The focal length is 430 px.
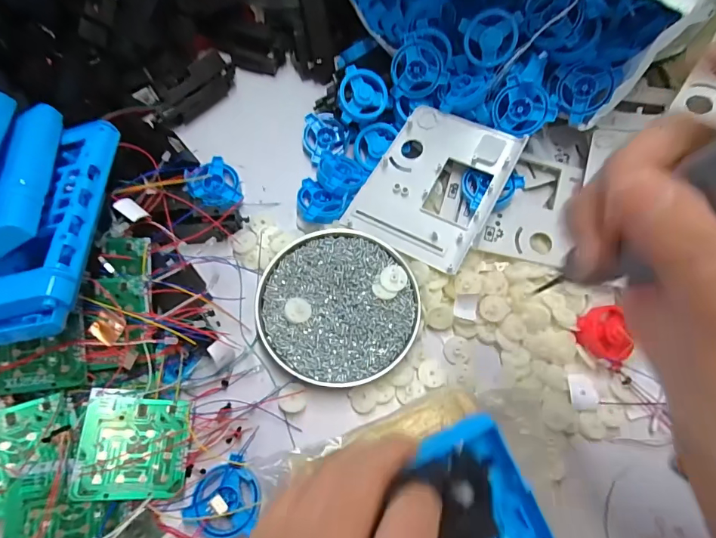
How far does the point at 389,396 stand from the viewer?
14.14 inches

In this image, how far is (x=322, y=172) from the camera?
0.42 metres

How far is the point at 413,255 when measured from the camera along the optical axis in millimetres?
390

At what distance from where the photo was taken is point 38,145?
0.32 meters

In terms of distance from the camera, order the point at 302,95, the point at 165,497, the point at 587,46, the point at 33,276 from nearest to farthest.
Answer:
the point at 33,276 → the point at 165,497 → the point at 587,46 → the point at 302,95

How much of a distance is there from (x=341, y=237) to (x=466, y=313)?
131 millimetres

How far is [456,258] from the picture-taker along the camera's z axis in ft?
1.24

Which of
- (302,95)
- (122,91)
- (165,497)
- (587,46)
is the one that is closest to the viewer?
(165,497)

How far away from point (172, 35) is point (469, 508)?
0.48 meters

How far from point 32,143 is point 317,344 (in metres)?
0.26

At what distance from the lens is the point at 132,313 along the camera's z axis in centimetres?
32.6

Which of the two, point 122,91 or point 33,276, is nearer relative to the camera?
point 33,276

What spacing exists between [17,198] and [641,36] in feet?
1.57

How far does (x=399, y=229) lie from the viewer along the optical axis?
402 millimetres

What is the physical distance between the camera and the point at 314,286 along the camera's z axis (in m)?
0.39

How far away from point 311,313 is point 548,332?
21.0cm

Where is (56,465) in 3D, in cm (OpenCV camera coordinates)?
(-21.0, 13.6, 30.1)

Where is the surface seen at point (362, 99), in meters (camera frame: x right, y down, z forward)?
(0.005, -0.165, 0.422)

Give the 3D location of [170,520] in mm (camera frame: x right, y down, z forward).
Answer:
(-134, 179, 309)

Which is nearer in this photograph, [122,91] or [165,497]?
[165,497]

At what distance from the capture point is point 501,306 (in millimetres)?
383

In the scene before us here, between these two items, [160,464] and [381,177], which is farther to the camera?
[381,177]

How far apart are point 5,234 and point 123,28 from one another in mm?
260
